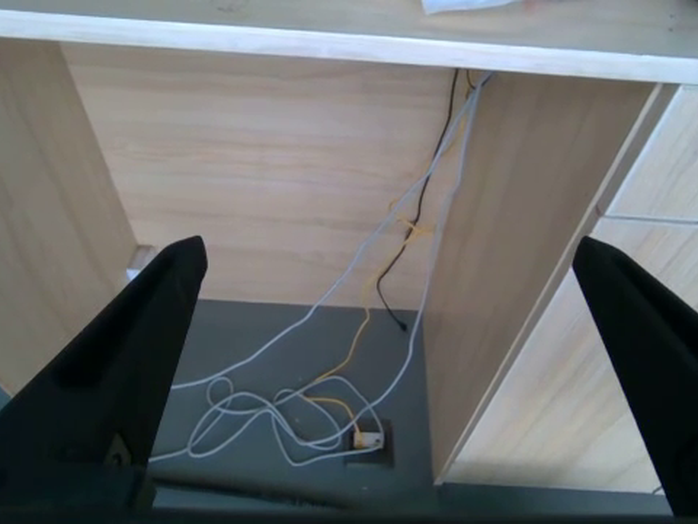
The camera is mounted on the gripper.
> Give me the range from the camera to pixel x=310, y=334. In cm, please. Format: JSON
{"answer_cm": 129.9}
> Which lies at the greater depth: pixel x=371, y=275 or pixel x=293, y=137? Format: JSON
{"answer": "pixel x=371, y=275"}
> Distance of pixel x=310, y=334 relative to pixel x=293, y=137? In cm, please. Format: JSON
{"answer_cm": 54.3}
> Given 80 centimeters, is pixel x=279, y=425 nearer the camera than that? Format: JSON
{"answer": false}
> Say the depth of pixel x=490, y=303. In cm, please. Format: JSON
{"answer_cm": 76.3}
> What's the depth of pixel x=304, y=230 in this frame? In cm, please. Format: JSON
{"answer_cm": 116.4}
